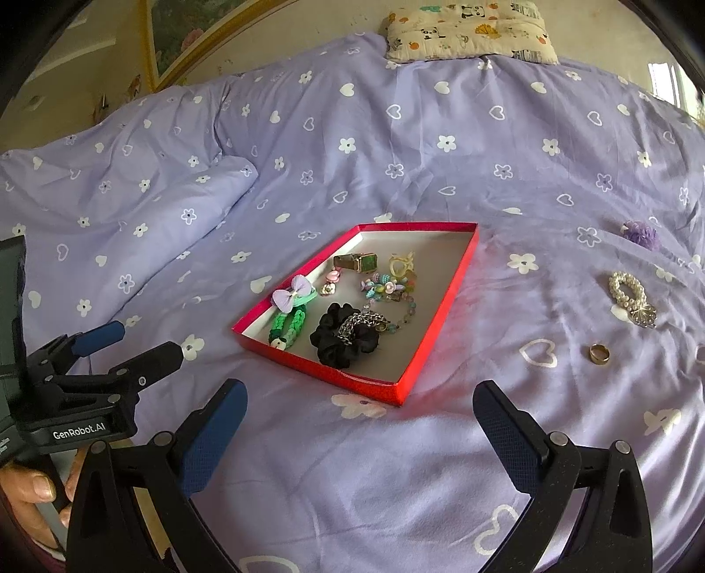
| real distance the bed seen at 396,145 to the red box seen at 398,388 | 56.1cm |
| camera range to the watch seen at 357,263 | 35.0cm |
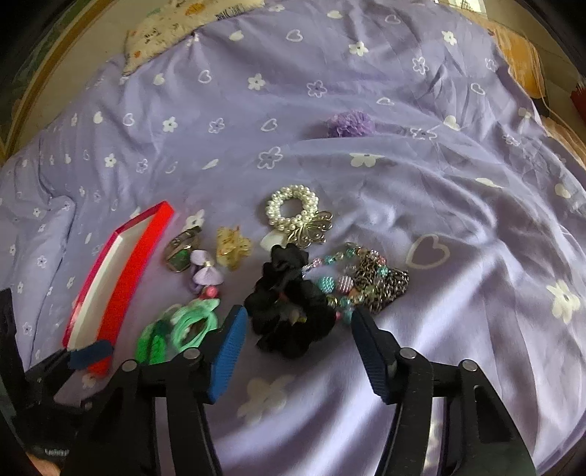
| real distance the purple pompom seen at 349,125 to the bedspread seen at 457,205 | 19.9cm |
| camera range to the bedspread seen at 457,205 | 17.2cm |
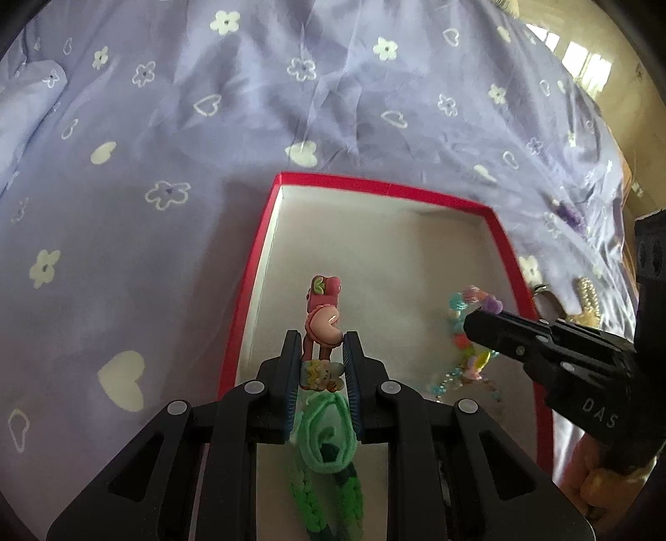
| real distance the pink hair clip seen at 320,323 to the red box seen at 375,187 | 14.4cm |
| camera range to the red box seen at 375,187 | 21.4cm |
